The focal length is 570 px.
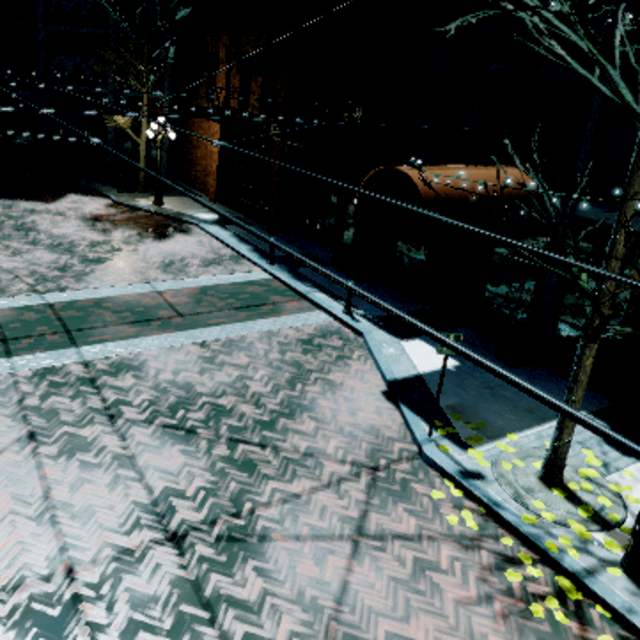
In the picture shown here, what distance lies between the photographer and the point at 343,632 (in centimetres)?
687

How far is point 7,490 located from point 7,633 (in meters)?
2.23

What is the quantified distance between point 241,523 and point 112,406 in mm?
3433

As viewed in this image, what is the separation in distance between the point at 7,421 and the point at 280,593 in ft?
17.3

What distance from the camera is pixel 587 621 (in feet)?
25.1

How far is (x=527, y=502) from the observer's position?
9.17 meters

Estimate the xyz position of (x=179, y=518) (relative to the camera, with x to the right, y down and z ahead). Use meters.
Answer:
(-1.95, 2.65, 7.90)

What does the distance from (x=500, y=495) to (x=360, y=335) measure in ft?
18.1

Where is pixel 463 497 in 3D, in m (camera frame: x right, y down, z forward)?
(2.09, 2.61, 9.31)

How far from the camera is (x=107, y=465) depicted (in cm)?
857

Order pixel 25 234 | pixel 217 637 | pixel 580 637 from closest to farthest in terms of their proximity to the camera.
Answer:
1. pixel 217 637
2. pixel 580 637
3. pixel 25 234

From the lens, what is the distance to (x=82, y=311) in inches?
517

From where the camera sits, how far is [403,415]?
1098 centimetres

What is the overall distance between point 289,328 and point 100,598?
804 cm

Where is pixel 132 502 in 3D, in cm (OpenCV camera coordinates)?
(-266, 251, 800)

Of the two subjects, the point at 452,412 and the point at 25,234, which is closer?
the point at 452,412

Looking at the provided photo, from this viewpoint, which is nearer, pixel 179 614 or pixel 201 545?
pixel 179 614

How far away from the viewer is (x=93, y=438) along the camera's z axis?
906 cm

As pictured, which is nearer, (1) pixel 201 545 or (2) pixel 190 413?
(1) pixel 201 545

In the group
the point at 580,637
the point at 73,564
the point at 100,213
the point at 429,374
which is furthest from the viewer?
the point at 100,213

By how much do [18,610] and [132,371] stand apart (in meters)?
5.26

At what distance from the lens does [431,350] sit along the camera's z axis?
13.6 meters

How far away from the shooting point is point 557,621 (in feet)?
24.8
